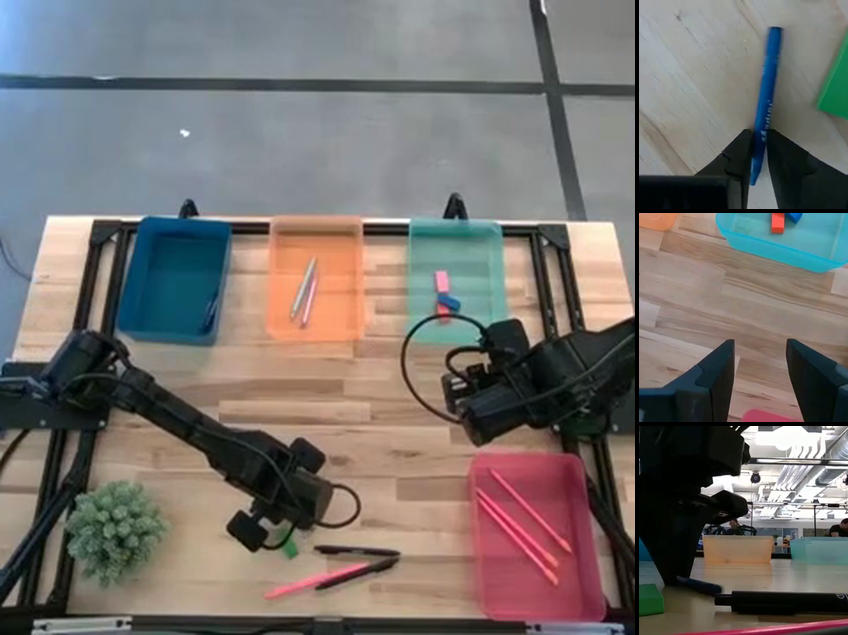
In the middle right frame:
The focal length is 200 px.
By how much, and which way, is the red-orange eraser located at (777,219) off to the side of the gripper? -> right 4.1 cm
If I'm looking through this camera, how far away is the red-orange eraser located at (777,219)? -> 31.5 cm
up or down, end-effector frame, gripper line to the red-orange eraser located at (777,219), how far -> up 8.7 cm
